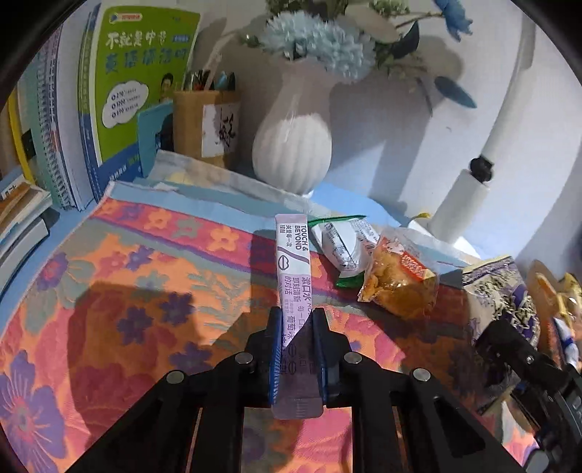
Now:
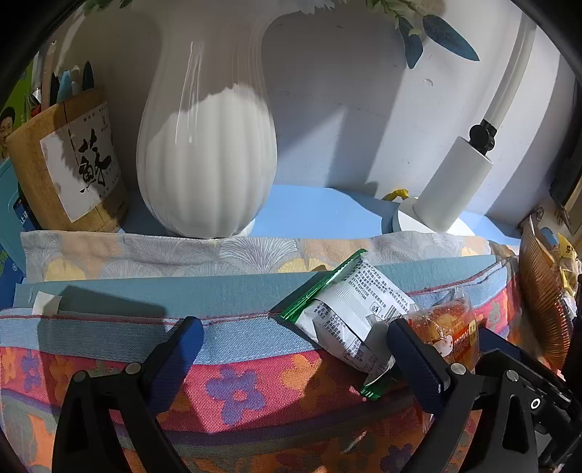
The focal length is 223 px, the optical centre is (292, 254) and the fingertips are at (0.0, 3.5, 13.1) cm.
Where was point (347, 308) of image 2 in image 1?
[343, 228]
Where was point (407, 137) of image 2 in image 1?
[431, 170]
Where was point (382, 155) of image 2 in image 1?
[411, 181]
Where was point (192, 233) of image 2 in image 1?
[273, 184]
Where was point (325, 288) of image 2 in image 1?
[334, 219]
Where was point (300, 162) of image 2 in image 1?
[352, 174]
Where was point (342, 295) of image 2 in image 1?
[343, 224]
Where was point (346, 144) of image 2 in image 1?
[385, 168]
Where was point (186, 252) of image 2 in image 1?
[266, 192]
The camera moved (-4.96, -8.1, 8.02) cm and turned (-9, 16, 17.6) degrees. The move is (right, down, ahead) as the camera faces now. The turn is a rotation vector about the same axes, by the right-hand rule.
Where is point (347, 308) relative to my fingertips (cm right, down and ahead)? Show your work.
In image 1: (343, 228)
Lens distortion: small
Without the rotation = (343, 228) rotated by (9, -16, -17.6) degrees = (266, 188)
Disparity in y = 188 - 308 = -120 px
Pixels from centre = 188 - 254 = -66 px
Depth = (focal length * move down - pixels from centre * move ahead) / disparity = (223 * (-8.1) - (-66) * 8.02) / (-120) = (-1806.3 - (-529.32)) / (-120) = -1276.98 / (-120) = 10.6 cm
Right of the camera ≈ 2.8 cm
Down from the camera ≈ 2.7 cm
From the fingertips = (right, down, depth) - fingertips = (2.8, 2.7, 10.6) - (0.0, 3.5, 13.1) = (2.8, -0.8, -2.5) cm
Between the fingers? maybe
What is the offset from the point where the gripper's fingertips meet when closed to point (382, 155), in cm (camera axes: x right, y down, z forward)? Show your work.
In image 1: (411, 181)
Lens distortion: too large to triangulate
Estimated depth ≈ 21.1 cm
Right of the camera ≈ 9.8 cm
Down from the camera ≈ -10.8 cm
From the fingertips = (right, down, depth) - fingertips = (9.8, -10.8, 21.1) - (0.0, 3.5, 13.1) = (9.8, -14.3, 8.0) cm
Between the fingers? no
